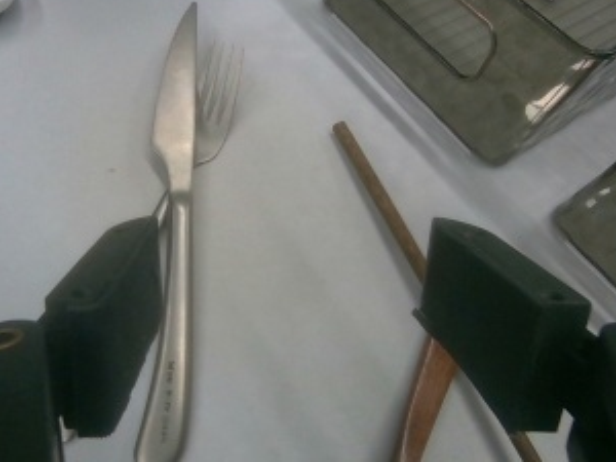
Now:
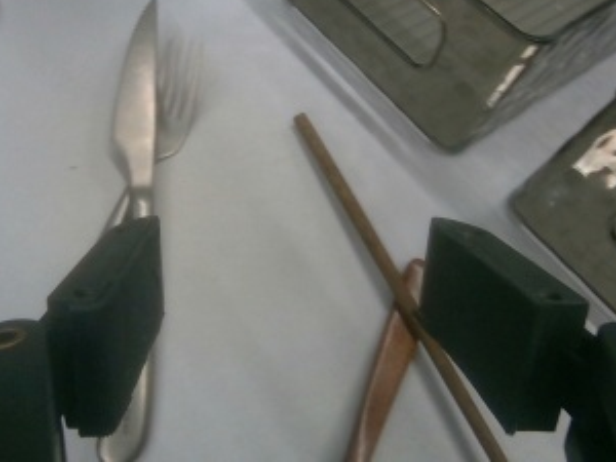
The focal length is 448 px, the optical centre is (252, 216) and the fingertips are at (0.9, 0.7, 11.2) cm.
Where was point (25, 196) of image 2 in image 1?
[64, 197]
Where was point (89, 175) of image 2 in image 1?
[128, 179]
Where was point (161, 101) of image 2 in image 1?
[200, 106]
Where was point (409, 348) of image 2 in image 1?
[449, 365]
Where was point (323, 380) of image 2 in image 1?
[362, 395]
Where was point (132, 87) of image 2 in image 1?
[171, 91]
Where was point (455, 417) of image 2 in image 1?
[498, 437]
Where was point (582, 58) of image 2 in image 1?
out of view
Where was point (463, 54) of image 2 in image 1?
[511, 66]
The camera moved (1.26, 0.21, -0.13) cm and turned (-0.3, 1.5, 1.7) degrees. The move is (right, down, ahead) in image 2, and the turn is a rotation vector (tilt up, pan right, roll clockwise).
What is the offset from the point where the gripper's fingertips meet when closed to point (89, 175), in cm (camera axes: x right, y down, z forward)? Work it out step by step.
Match in image 1: (128, 179)
Lens distortion: small
Corrected for the turn = (128, 179) rotated by (0.3, -1.5, -1.7) degrees = (114, 180)
Parallax in x = 114 - 89 = 25 px
Pixels from centre = 114 - 252 = -138 px
Depth = (focal length * move right - pixels from centre * move ahead) / parallax = (448 * 1.26 - (-138) * (-0.13)) / 25 = (564.48 - 17.94) / 25 = 546.54 / 25 = 21.9 cm
Right of the camera = (x - centre x) * depth / focal length = (89 - 252) * 21.9 / 448 = -8.0 cm
Down from the camera = (y - centre y) * depth / focal length = (175 - 216) * 21.9 / 448 = -2.0 cm
From the fingertips = (right, down, depth) - fingertips = (-8.0, -2.0, 21.9) - (0.9, 0.7, 11.2) = (-8.9, -2.7, 10.7) cm
Between the fingers? no
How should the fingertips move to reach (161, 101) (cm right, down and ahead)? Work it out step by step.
Match in image 1: (200, 106)
Lens distortion: small
Corrected for the turn = (200, 106) rotated by (0.3, -1.5, -1.7) degrees = (185, 105)
Parallax in x = 185 - 161 = 24 px
Pixels from centre = 185 - 252 = -67 px
Depth = (focal length * move right - pixels from centre * move ahead) / parallax = (448 * 1.26 - (-67) * (-0.13)) / 24 = (564.48 - 8.71) / 24 = 555.77 / 24 = 23.2 cm
Right of the camera = (x - centre x) * depth / focal length = (161 - 252) * 23.2 / 448 = -4.7 cm
Down from the camera = (y - centre y) * depth / focal length = (101 - 216) * 23.2 / 448 = -6.0 cm
From the fingertips = (right, down, depth) - fingertips = (-4.7, -6.0, 23.2) - (0.9, 0.7, 11.2) = (-5.6, -6.7, 12.0) cm
Between the fingers? no
